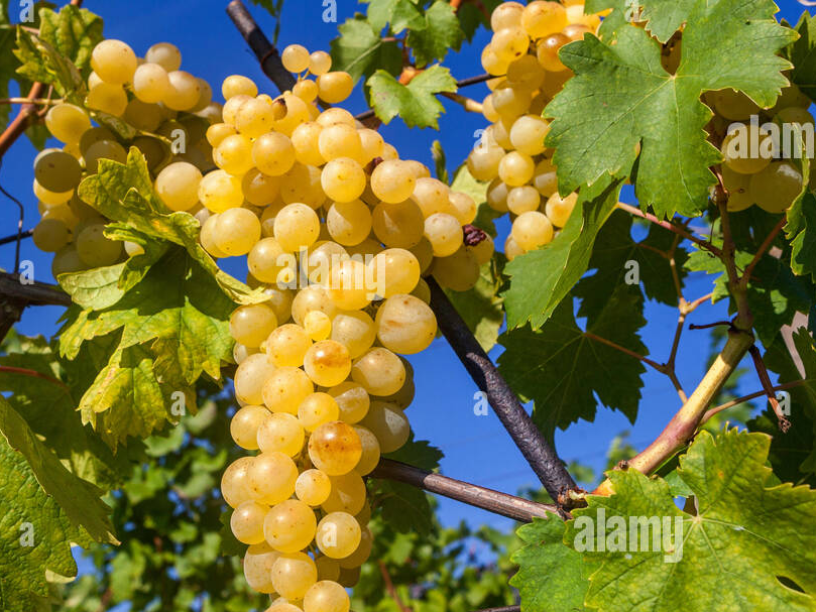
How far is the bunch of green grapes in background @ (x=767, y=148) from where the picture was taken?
343 mm.
